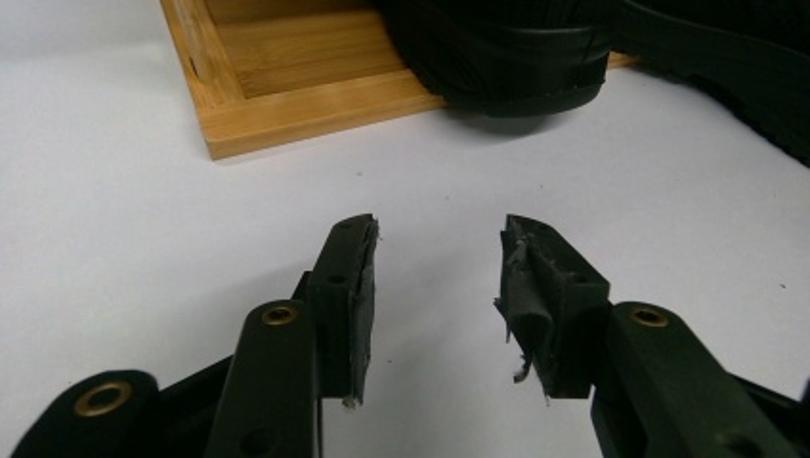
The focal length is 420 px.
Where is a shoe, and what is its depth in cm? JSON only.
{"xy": [507, 56], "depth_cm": 16.1}
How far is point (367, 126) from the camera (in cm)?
19.0
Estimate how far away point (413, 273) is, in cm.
15.3
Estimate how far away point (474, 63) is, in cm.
16.9
